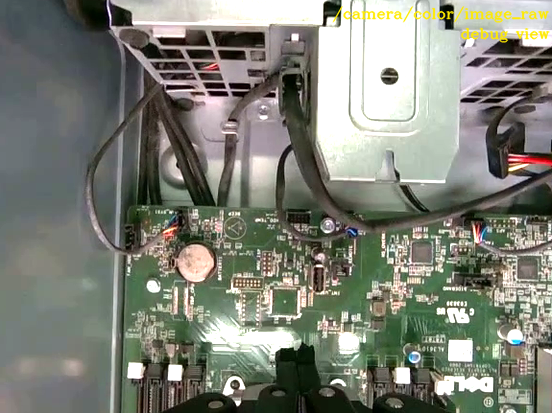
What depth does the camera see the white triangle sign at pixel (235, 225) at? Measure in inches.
I'd say 8.2 inches.
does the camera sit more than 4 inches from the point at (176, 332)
Yes
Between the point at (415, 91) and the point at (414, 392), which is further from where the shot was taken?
The more distant is the point at (414, 392).
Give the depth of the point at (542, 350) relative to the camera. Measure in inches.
The point at (542, 350) sits about 8.1 inches away.
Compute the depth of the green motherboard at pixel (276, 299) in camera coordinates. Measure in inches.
Roughly 8.2 inches from the viewpoint.
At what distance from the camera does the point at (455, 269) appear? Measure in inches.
Depth: 8.3 inches.
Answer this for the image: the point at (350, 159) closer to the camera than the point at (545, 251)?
Yes
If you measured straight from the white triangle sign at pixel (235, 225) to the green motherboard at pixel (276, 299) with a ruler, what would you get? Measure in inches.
Roughly 1.8 inches.
